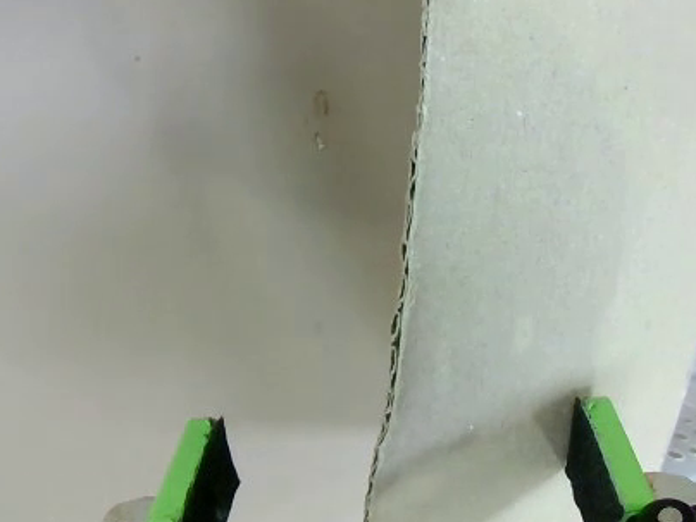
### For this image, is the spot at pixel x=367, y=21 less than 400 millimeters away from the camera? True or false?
true

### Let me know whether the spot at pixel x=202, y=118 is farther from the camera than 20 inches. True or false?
false

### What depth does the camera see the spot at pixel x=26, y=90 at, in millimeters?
212 millimeters

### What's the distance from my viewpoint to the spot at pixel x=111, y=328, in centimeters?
24.6 centimeters

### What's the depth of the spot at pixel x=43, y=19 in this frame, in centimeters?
20.5 centimeters

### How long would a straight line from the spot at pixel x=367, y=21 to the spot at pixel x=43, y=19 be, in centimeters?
12.6 centimeters

